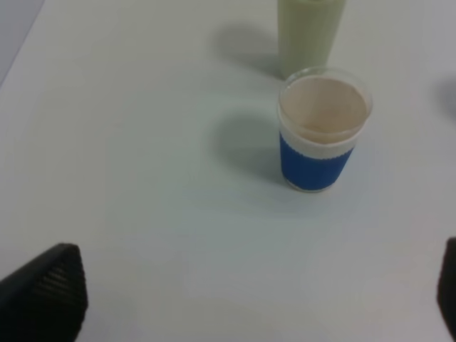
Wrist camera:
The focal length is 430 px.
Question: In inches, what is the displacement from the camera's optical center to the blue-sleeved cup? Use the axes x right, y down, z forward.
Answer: (3.2, -2.4, 14.9)

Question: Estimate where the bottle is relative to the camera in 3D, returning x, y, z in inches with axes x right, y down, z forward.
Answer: (2.8, -5.6, 16.2)

